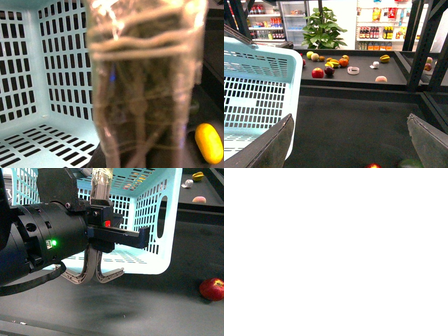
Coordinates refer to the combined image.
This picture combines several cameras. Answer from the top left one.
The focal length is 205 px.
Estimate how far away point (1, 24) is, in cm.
31.4
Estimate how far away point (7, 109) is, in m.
0.333
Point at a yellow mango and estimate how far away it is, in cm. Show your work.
Pixel: (208, 143)
Opposite edges: (200, 124), (219, 162)
Apparent size = sqrt((219 - 200)^2 + (162 - 124)^2) = 42 px
Real size: about 12.8 cm
Depth = focal length * real size / apparent size = 205 * 12.8 / 42 = 62.5 cm
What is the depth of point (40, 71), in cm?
35.9
